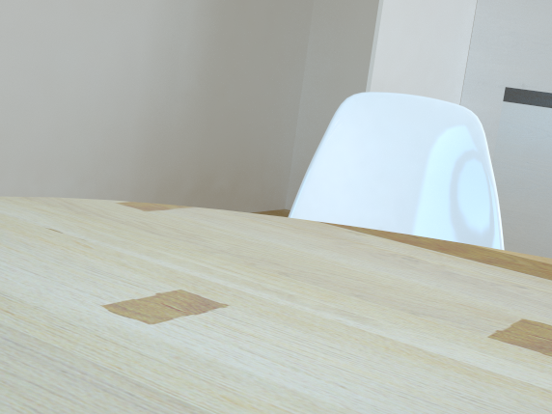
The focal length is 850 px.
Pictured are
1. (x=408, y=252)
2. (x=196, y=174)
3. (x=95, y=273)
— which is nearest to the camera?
(x=95, y=273)

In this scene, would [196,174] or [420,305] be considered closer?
[420,305]

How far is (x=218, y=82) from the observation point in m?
4.85

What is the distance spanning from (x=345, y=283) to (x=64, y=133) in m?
3.40

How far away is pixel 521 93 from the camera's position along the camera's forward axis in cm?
231

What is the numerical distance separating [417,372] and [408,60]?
3295 mm

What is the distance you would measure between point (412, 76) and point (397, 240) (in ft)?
9.40

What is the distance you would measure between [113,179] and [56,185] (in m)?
0.36

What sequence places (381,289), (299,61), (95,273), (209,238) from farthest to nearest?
(299,61), (209,238), (381,289), (95,273)

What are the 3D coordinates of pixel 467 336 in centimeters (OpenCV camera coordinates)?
(15, 10, 68)

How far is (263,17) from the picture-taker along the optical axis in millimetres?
5071

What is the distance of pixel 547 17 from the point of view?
4.03 meters

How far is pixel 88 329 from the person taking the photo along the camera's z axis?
0.57 m

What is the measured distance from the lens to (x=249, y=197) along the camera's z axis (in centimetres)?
533

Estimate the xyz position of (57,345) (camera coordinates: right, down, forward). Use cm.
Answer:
(-14, 9, 54)

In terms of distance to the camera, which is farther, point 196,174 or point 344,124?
point 196,174

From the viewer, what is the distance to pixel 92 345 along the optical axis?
0.54 metres

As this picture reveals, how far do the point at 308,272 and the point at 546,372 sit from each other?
0.88 ft

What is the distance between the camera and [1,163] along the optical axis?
375 centimetres

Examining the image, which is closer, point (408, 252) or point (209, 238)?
point (209, 238)

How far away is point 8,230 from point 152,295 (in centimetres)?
23

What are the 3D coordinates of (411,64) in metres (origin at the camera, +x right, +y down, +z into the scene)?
(0.60, -0.64, 3.77)

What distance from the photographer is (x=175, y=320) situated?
2.02ft
